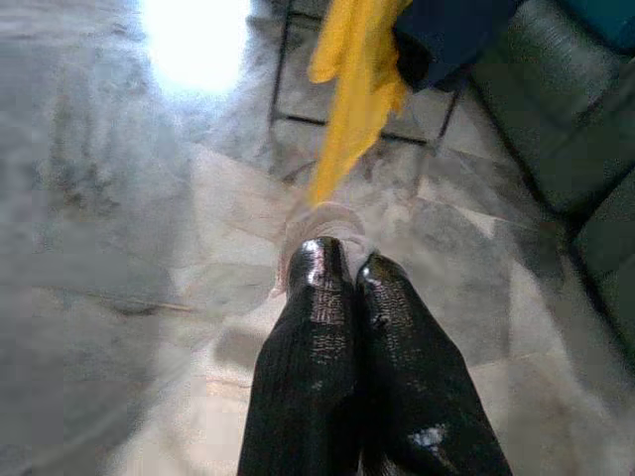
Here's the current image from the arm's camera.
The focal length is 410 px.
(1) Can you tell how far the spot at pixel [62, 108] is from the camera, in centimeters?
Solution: 98
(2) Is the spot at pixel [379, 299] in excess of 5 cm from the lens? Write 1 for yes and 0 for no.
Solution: 1
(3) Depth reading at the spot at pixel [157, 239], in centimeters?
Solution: 84
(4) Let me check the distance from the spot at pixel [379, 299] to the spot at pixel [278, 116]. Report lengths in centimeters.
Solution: 119
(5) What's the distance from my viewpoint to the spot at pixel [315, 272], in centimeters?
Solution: 8
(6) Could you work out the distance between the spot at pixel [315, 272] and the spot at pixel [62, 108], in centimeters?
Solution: 115
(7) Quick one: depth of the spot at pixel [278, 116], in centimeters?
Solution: 120
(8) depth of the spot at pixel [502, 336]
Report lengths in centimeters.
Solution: 93
